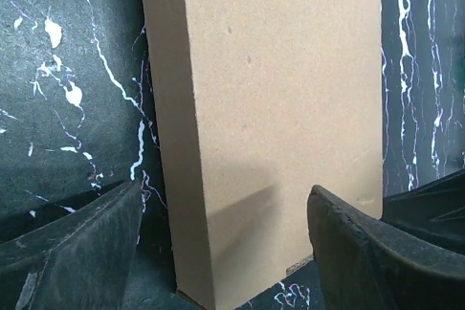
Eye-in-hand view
Q1. How far is it from the fingertips to the box seen at (x=271, y=86) in cm?
A1. 4.8

